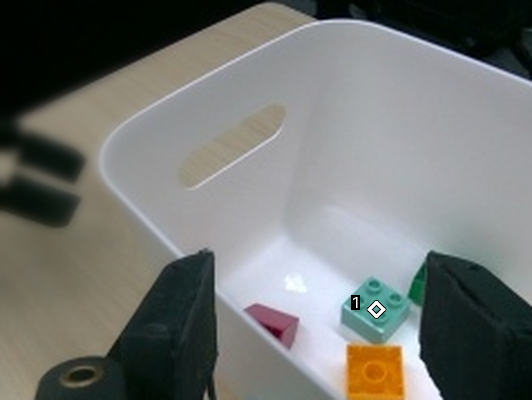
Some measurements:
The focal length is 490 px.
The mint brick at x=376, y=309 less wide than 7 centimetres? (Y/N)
Y

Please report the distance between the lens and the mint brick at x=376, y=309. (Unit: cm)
30.0

